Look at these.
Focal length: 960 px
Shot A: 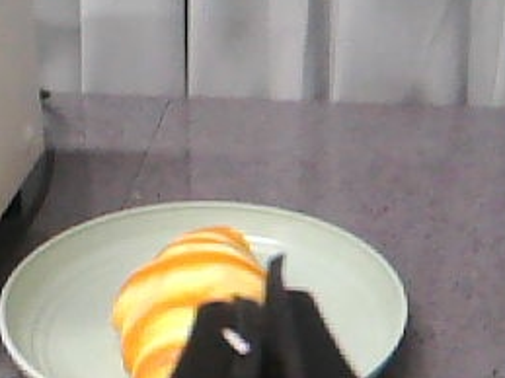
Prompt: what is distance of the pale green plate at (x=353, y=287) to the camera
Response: Its depth is about 0.512 meters.

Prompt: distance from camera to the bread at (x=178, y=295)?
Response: It's roughly 0.438 meters from the lens.

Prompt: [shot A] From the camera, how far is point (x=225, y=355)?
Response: 0.098 meters from the camera.

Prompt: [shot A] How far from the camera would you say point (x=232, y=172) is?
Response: 0.676 meters.

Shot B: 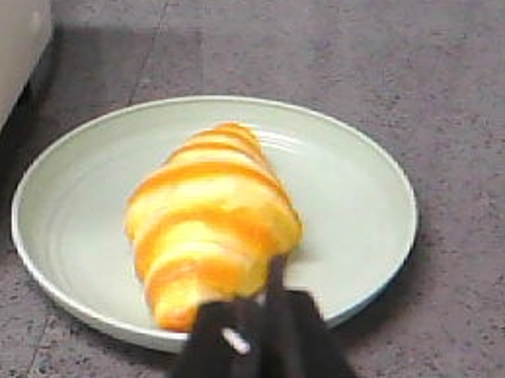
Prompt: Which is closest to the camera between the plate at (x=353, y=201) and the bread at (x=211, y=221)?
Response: The bread, I think.

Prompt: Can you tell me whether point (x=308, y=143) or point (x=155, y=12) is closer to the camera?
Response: It's point (x=308, y=143).

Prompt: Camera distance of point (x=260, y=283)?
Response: Roughly 0.440 meters.

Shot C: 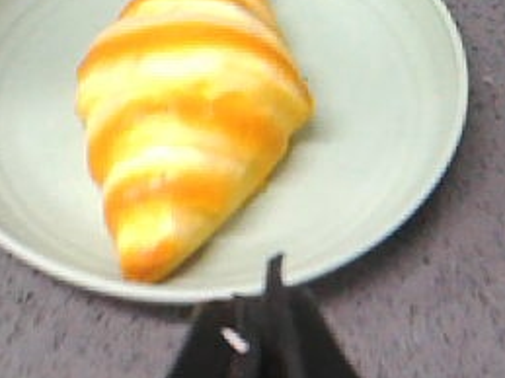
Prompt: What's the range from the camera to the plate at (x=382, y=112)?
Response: Maybe 0.360 meters.

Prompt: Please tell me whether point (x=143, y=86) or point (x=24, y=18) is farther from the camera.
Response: Looks like point (x=24, y=18).

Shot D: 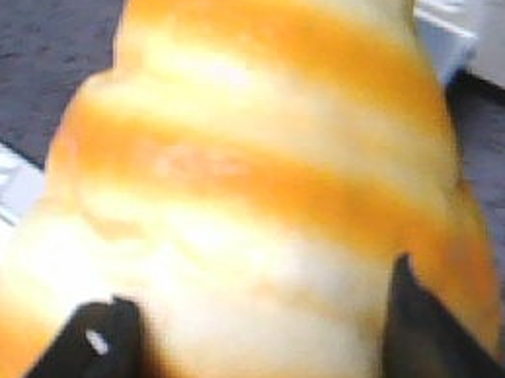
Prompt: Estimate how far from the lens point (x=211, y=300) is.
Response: It's about 0.116 meters away.

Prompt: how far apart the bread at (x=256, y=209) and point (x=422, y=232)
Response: approx 0.024 meters

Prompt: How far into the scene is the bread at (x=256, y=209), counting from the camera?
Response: The camera is 0.119 meters from the bread at (x=256, y=209).

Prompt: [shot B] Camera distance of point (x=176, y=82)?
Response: Close to 0.625 meters.

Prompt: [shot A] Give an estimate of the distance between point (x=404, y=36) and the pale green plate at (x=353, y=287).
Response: I get 0.342 meters.

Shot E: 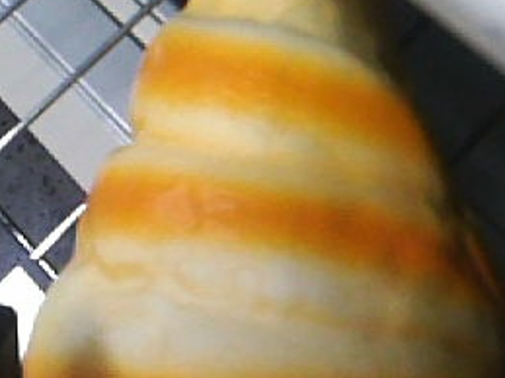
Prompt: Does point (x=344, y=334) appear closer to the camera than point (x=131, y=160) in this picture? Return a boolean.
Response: True

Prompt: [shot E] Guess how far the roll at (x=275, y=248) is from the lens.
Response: That's 0.131 meters.

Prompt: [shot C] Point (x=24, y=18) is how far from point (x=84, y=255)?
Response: I get 0.113 meters.

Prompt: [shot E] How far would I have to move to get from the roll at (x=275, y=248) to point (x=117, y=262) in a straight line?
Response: My estimate is 0.024 meters.

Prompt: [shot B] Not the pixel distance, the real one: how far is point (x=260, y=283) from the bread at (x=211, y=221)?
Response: Roughly 0.037 meters.

